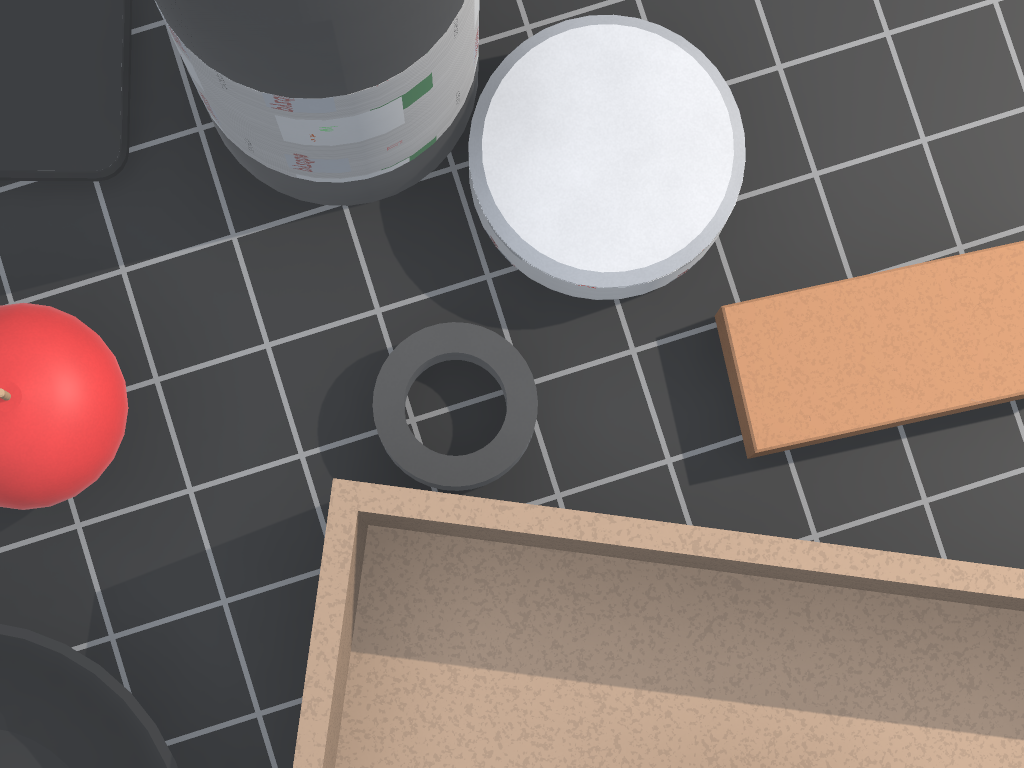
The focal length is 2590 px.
[request] I'm curious how wide the roll of tape at (432, 353) is. I need it in inches. Digits only.
[reply] 2.0
[request] Is the can at (605, 156) small enough across to fit a 5 inches opening?
[reply] Yes.
